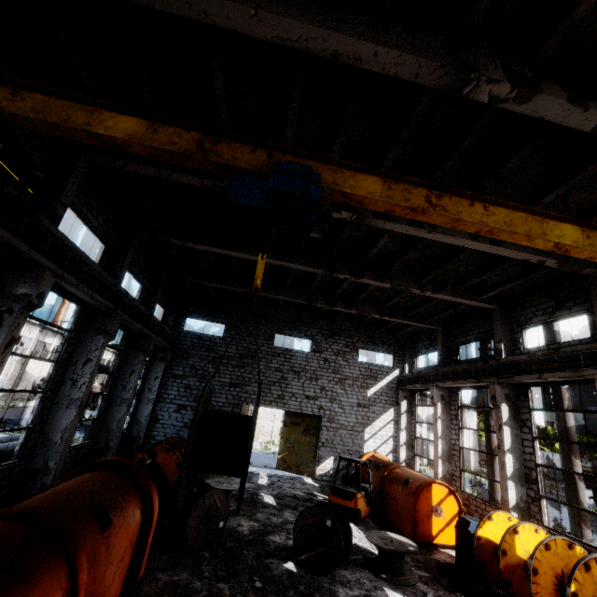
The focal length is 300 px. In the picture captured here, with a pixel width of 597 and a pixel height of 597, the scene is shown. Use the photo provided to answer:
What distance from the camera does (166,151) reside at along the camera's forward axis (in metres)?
5.30

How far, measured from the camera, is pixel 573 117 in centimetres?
573

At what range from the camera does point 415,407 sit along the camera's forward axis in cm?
2083

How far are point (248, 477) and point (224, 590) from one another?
1138 centimetres

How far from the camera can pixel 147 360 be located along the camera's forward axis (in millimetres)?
18938

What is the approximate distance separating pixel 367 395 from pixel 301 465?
647 centimetres

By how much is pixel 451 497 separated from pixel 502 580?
180 inches

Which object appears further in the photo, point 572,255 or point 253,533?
point 253,533

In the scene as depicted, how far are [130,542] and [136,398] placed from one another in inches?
538

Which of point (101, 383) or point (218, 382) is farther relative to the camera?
point (101, 383)

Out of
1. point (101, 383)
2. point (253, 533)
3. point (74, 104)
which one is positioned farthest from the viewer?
point (101, 383)

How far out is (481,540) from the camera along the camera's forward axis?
8.69 metres

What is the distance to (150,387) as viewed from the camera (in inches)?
744

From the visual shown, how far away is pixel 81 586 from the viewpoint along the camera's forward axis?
4188mm

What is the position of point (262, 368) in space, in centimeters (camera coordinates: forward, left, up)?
(2078, 250, -490)

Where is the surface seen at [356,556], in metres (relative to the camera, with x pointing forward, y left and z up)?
(9.62, -1.88, -8.32)

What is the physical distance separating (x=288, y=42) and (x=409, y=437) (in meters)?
22.2

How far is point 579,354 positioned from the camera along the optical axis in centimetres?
1002

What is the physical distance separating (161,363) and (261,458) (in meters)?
13.0

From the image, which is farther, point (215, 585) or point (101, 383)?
point (101, 383)

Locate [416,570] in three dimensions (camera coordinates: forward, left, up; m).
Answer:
(9.31, -3.68, -8.48)

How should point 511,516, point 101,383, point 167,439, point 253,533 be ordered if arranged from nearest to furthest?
1. point 511,516
2. point 253,533
3. point 167,439
4. point 101,383

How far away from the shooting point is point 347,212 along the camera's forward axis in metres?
9.41
